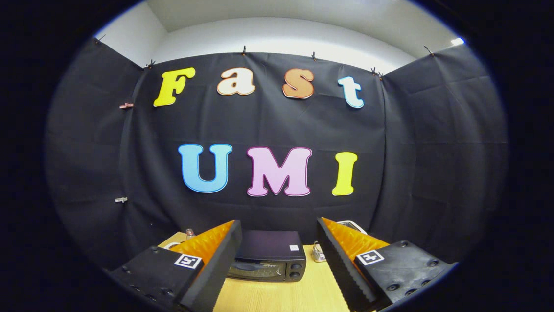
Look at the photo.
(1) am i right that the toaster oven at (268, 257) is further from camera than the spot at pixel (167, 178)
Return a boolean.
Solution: False
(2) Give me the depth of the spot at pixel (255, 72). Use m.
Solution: 0.835
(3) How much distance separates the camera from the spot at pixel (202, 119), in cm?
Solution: 80.5
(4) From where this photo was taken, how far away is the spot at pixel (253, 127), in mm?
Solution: 847
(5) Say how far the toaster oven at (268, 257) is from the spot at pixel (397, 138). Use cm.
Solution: 108.4
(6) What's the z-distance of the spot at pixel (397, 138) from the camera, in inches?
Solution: 33.9
